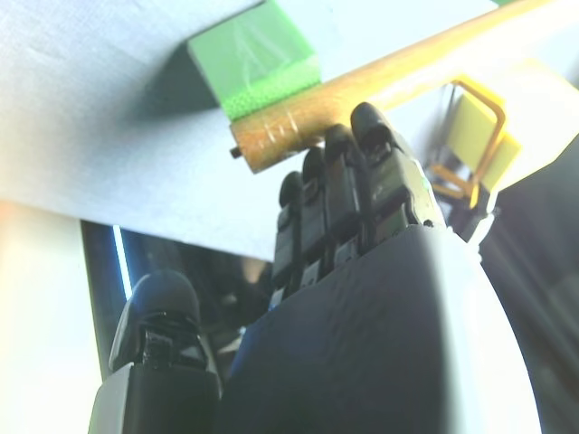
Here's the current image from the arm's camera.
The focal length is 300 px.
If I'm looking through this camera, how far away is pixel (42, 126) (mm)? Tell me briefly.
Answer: The depth of pixel (42, 126) is 188 millimetres.
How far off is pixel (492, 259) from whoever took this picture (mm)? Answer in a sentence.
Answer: From the look of it, pixel (492, 259) is 932 millimetres from the camera.
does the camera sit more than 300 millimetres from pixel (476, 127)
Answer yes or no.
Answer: yes
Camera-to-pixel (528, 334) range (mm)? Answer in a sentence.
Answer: Relative to the camera, pixel (528, 334) sits at a depth of 842 millimetres.
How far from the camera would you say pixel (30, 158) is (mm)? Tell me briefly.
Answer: The distance between the lens and pixel (30, 158) is 203 millimetres.
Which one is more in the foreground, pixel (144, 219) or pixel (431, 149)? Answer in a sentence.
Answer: Of pixel (144, 219) and pixel (431, 149), the one in front from the camera's view is pixel (144, 219).
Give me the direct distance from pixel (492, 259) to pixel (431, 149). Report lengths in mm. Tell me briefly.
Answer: From pixel (492, 259) to pixel (431, 149) it is 657 millimetres.
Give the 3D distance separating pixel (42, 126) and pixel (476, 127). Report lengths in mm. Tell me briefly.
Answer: Pixel (42, 126) and pixel (476, 127) are 429 millimetres apart.
